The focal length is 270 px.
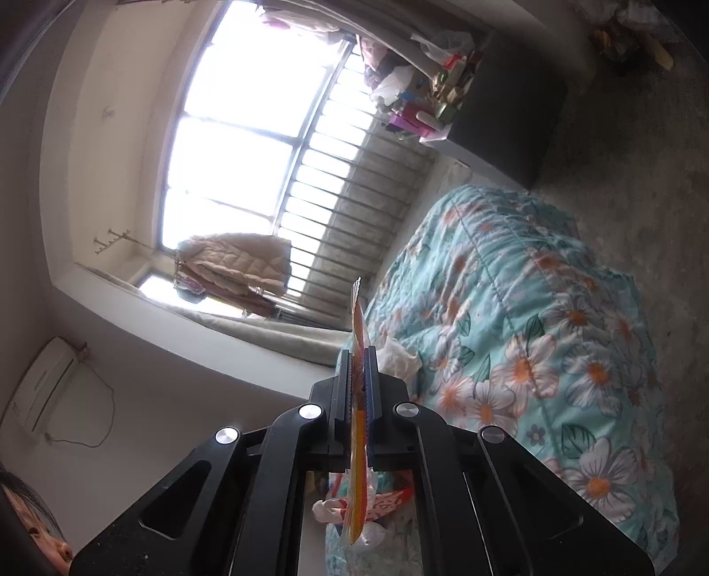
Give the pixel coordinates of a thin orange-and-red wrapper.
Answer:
(358, 448)

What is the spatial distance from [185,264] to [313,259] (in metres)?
1.181

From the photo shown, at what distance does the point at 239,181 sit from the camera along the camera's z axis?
85.86 inches

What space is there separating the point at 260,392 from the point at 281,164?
1851mm

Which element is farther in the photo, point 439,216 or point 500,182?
point 500,182

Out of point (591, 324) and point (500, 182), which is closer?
point (591, 324)

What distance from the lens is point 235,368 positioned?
4.483 feet

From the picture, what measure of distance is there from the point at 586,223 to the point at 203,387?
1.875 metres

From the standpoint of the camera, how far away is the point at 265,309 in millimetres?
2011

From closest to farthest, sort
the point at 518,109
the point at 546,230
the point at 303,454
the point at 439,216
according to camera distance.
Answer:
the point at 303,454, the point at 546,230, the point at 439,216, the point at 518,109

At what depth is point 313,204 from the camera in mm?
2258

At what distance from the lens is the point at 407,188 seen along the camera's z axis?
7.223 feet

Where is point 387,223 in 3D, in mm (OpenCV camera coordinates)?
(223, -605, 2367)

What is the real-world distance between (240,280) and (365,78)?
166.8cm

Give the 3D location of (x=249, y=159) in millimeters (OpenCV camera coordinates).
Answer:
(-1009, -1188, 2094)

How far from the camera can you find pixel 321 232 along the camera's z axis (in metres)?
2.406

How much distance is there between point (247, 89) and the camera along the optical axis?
5.757 feet

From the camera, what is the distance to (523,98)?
0.693 meters
